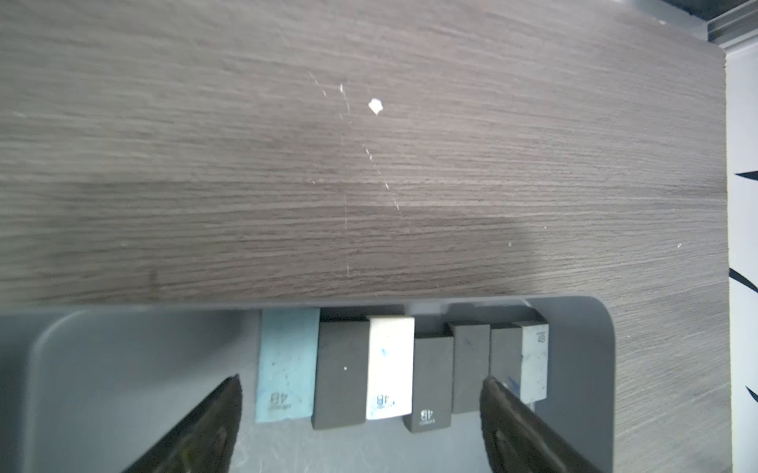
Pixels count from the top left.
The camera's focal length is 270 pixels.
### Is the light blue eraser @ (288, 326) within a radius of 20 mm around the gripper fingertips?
no

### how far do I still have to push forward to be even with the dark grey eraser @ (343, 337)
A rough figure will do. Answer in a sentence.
The dark grey eraser @ (343, 337) lies ahead of the gripper tips, along the gripper axis, by 3 cm.

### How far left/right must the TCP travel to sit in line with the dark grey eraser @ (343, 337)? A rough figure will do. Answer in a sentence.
The lateral shift required before the jaws line up with the dark grey eraser @ (343, 337) is 1 cm to the left.

